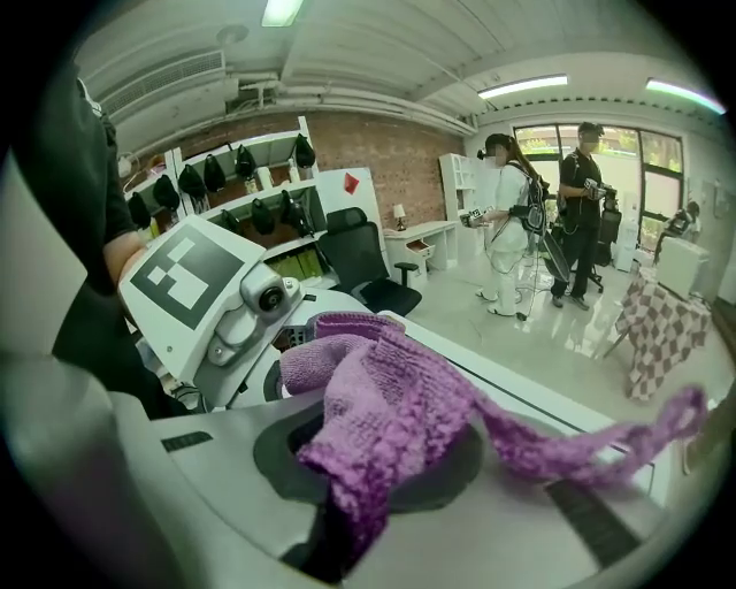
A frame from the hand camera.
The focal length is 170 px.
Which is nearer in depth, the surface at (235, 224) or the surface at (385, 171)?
surface at (235, 224)
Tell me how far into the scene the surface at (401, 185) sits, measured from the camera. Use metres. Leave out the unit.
2.59
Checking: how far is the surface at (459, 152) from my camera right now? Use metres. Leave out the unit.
3.17
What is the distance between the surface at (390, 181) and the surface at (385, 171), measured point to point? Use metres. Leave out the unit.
0.16
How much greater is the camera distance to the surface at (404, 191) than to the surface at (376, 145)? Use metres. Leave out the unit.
0.51
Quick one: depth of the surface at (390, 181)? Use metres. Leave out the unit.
2.44
